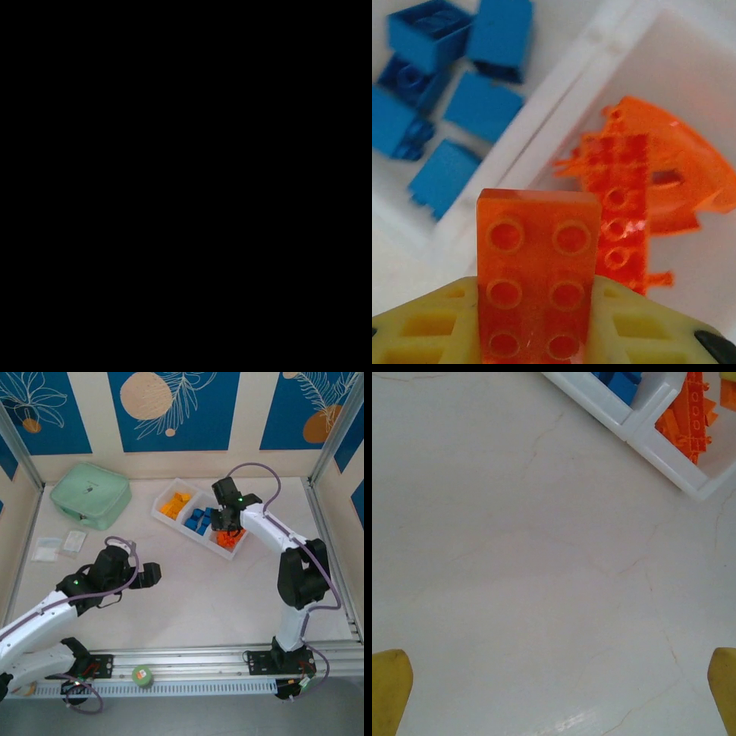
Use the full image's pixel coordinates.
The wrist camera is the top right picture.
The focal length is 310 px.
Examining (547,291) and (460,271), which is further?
(460,271)

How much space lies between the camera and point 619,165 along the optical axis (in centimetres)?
14.9

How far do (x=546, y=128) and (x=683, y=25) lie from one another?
0.07m

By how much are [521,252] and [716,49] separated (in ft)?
0.39

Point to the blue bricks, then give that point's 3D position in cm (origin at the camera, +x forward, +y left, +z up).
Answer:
(438, 97), at (19.4, 7.5, 5.4)

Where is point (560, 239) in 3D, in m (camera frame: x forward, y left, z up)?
(0.078, -0.001, -0.014)

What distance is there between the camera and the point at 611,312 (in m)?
0.07

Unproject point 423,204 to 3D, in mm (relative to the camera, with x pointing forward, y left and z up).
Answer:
(174, 76, -13)

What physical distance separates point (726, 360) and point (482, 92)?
0.518 feet

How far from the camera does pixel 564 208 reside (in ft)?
0.25

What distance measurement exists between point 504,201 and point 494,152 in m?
0.06

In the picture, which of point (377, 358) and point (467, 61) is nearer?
point (377, 358)

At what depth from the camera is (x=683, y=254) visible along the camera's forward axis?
0.20 meters

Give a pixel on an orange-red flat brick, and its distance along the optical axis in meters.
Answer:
(537,272), 0.080 meters

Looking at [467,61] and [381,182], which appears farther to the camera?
[467,61]

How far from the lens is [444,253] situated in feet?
0.44

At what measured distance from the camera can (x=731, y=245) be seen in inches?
8.10

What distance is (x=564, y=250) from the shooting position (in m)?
0.08

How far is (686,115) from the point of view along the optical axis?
191 millimetres
